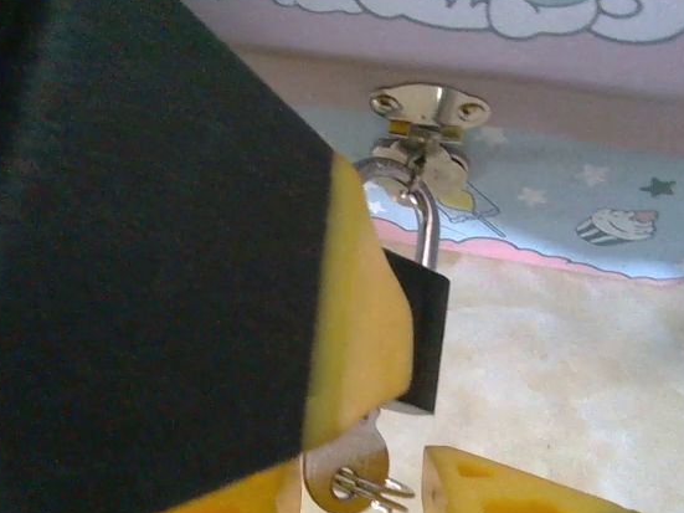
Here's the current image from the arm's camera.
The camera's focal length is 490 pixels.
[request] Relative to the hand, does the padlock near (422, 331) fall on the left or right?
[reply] I'd say right.
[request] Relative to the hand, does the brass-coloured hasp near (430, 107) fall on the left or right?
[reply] I'd say right.
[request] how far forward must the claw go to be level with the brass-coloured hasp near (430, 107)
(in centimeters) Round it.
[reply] The brass-coloured hasp near (430, 107) is 4 cm ahead.
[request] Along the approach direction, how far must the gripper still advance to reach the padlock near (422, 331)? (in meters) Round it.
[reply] 0.01 m ahead.
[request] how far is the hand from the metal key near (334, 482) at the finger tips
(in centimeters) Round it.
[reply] About 1 cm from the metal key near (334, 482).
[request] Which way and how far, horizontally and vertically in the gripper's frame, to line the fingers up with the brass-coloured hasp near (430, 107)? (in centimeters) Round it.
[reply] The gripper should go 1 cm right and 6 cm up.
